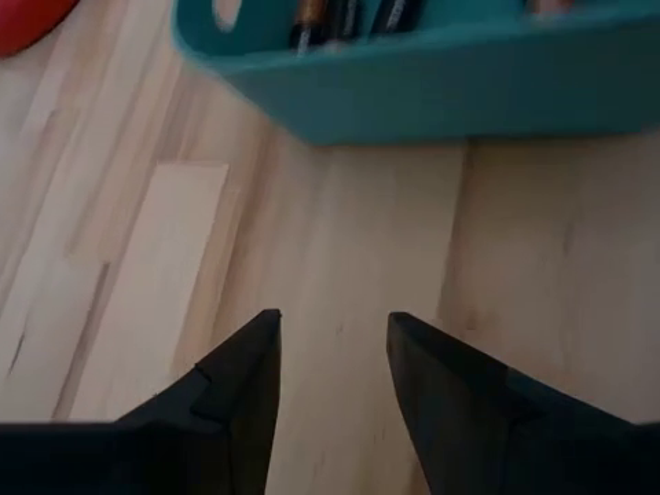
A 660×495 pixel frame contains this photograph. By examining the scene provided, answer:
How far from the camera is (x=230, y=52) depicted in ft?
0.489

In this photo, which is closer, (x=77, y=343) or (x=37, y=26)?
(x=77, y=343)

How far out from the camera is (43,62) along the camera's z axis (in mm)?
267

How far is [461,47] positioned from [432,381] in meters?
0.070

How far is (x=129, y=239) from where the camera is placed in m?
0.196

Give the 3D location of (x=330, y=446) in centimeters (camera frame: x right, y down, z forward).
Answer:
(0.0, 6.3, 14.0)

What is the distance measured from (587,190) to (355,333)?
0.082 meters

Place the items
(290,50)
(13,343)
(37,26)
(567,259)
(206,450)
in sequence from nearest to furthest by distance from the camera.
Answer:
(206,450), (567,259), (290,50), (13,343), (37,26)

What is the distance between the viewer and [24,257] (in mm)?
217

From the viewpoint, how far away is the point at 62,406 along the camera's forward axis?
18.0 centimetres

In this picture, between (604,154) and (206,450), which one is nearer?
(206,450)

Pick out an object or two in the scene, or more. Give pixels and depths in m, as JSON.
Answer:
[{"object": "teal tray", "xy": [426, 69], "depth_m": 0.109}]

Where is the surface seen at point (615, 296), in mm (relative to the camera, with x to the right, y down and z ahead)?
(78, 13, 128)

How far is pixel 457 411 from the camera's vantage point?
73mm

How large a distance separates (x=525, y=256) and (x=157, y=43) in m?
0.210

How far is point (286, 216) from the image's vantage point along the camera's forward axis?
0.171 m

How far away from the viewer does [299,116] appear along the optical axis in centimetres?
14.0

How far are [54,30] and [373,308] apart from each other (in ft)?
0.919
